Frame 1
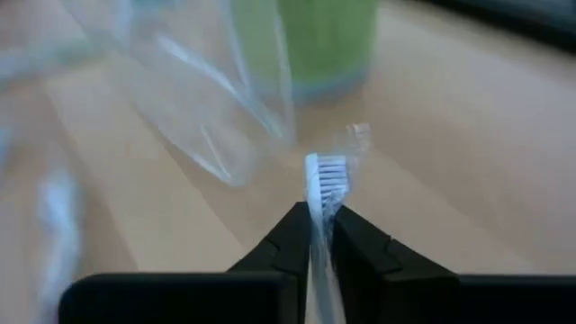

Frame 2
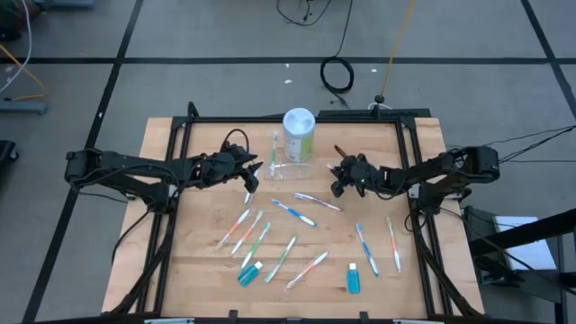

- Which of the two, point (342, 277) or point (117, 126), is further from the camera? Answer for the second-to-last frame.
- point (117, 126)
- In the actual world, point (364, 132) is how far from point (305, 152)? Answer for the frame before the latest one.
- 40 millimetres
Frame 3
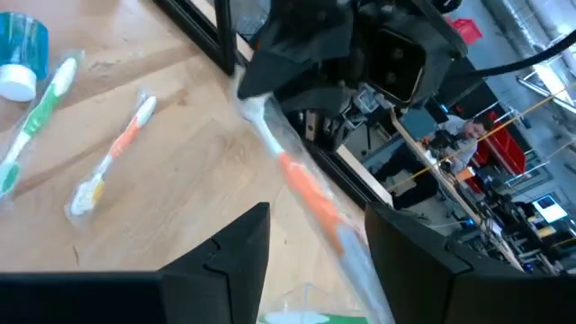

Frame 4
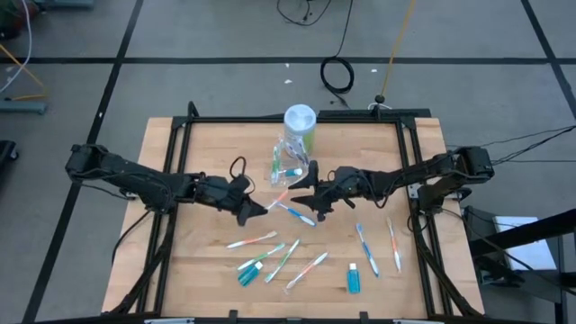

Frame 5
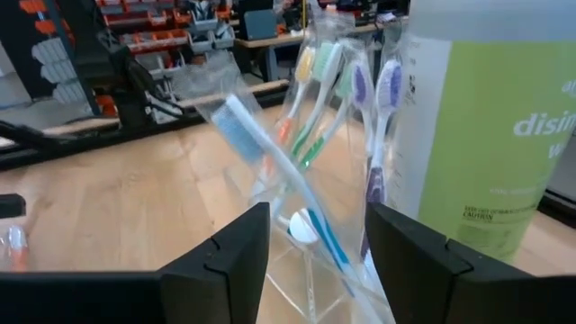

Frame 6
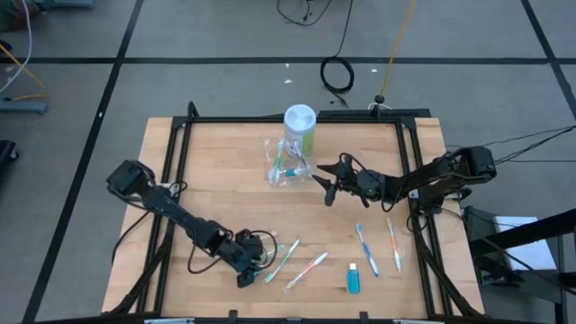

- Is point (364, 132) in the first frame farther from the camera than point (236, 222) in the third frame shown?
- yep
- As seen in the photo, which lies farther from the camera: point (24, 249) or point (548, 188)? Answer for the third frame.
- point (548, 188)
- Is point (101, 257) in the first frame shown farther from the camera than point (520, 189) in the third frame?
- nope
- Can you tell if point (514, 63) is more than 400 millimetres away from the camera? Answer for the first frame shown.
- nope
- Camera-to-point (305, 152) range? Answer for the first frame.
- 183 millimetres
